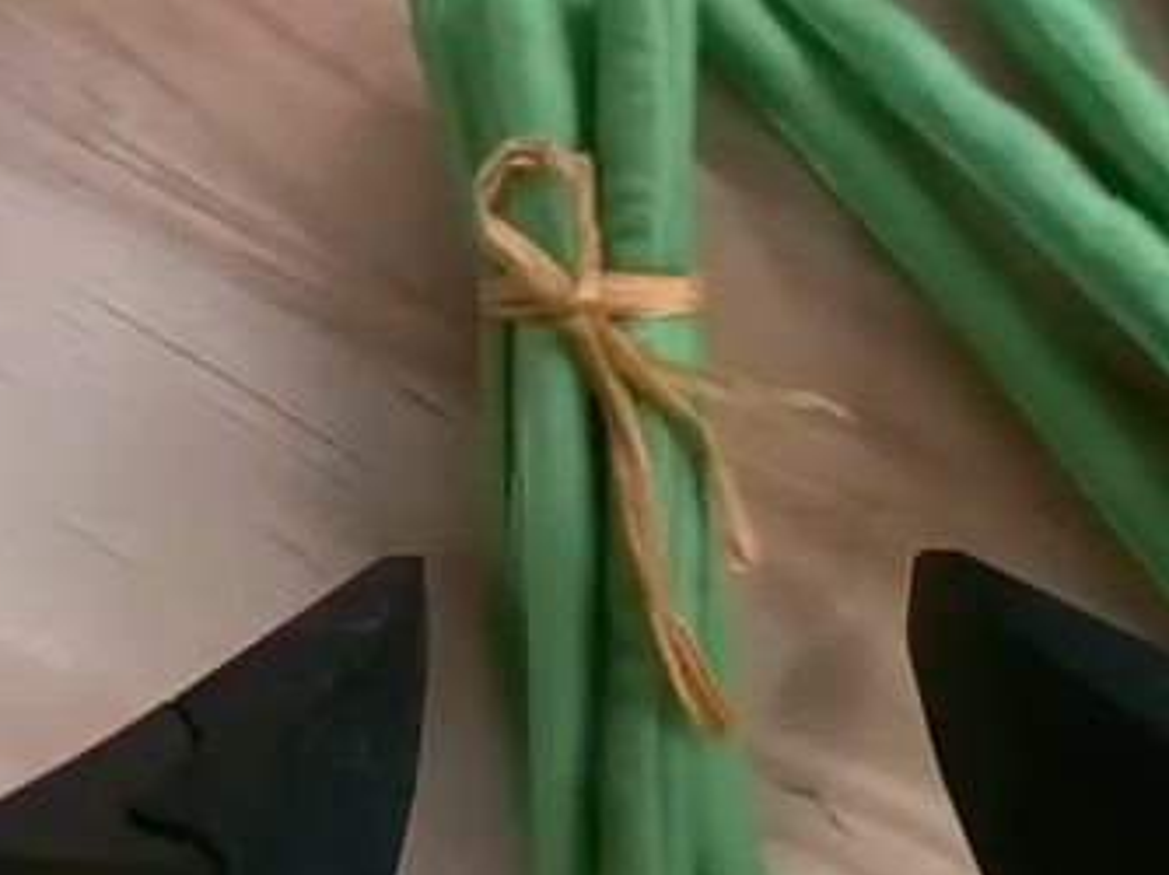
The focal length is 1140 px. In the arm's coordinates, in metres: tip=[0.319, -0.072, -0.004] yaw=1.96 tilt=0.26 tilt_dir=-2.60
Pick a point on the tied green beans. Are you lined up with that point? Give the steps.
Tied green beans: pixel (610, 369)
Spot straight below the gripper: (689, 592)
Error right in the picture ≈ -0.008 m
Error up in the picture ≈ 0.024 m
Picture right, in the arm's axes = (cos(yaw), sin(yaw)) = (cos(1.96), sin(1.96)) = (-0.379, 0.925)
Picture up, in the arm's axes = (-sin(yaw), cos(yaw)) = (-0.925, -0.379)
Move = error right × picture right + error up × picture up = -0.008 × (-0.379, 0.925) + 0.024 × (-0.925, -0.379) = (-0.019, -0.016) m
Goal = tip + move = (0.319, -0.072) + (-0.019, -0.016) = (0.300, -0.088) m
Length of the move = √((-0.019)² + (-0.016)²) = 0.025 m
Lined up (within 0.02 m)? 0.025 ≥ 0.02, so no
